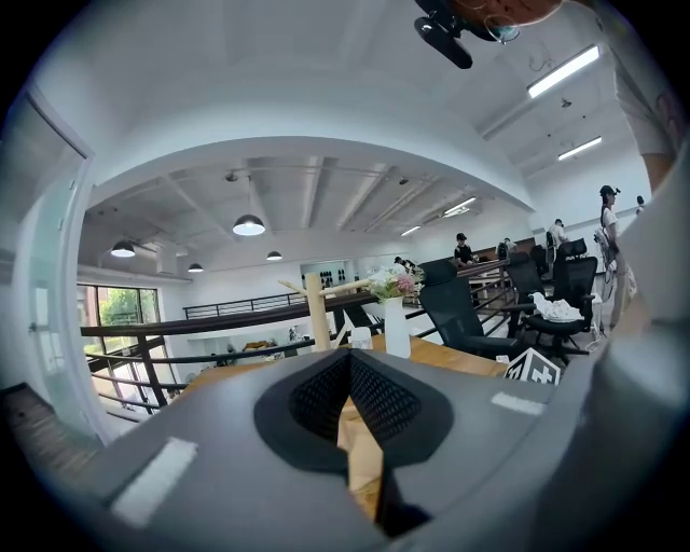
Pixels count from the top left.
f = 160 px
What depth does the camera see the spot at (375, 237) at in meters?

7.18

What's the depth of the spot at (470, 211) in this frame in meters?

4.55

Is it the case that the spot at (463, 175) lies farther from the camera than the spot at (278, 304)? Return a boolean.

False

